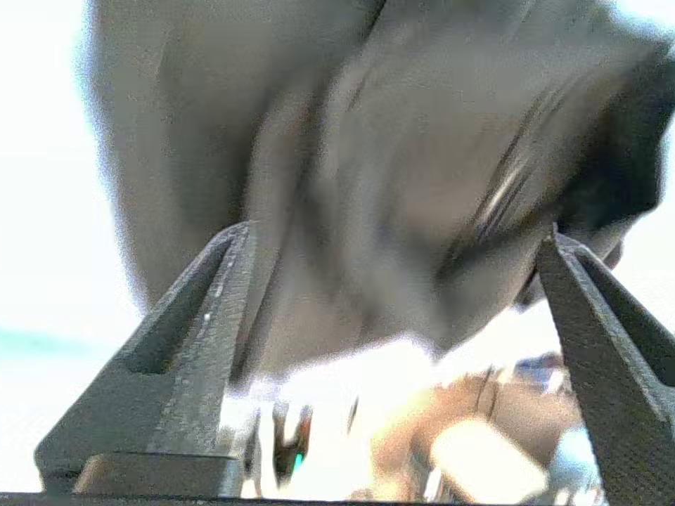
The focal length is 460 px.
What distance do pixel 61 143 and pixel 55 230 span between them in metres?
0.050

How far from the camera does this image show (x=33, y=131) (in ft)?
0.831

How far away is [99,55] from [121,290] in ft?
0.448

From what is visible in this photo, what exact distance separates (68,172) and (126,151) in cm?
3.2

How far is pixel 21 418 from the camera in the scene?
296 mm

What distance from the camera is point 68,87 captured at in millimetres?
252

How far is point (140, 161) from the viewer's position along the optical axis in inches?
10.90

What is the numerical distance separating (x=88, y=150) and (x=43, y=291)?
8.8cm

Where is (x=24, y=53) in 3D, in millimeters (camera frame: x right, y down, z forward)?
(-158, -101, 241)

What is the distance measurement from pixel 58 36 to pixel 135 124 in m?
0.053

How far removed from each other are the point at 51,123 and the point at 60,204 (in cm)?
4.4

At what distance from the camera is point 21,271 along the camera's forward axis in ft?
0.888

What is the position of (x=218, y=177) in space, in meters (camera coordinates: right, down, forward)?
(-0.074, -0.047, 0.292)

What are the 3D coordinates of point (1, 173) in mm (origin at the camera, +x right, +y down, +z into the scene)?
(-181, -43, 255)

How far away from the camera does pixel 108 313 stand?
0.296m

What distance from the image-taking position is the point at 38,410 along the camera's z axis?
0.296m

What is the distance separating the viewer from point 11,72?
242 mm

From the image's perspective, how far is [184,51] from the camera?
0.260 metres
